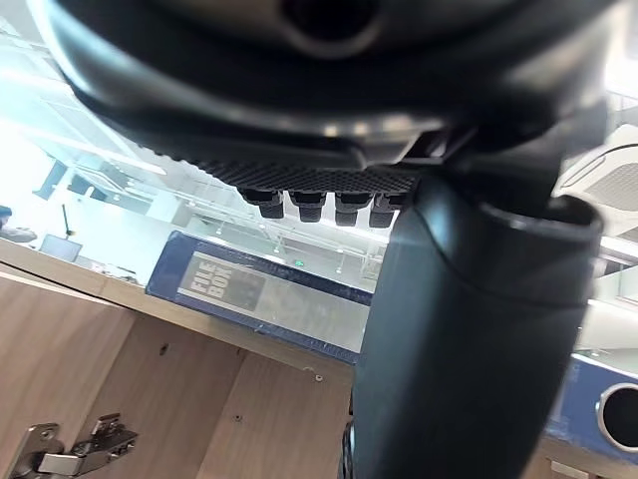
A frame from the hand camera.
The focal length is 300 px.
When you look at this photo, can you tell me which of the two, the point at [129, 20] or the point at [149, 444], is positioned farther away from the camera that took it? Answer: The point at [149, 444].
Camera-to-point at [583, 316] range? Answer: ~4.4 cm.
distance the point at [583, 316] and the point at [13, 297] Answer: ~23.0 cm.
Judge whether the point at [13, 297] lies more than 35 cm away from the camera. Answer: Nope.
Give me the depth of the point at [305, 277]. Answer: ~19.1 cm.
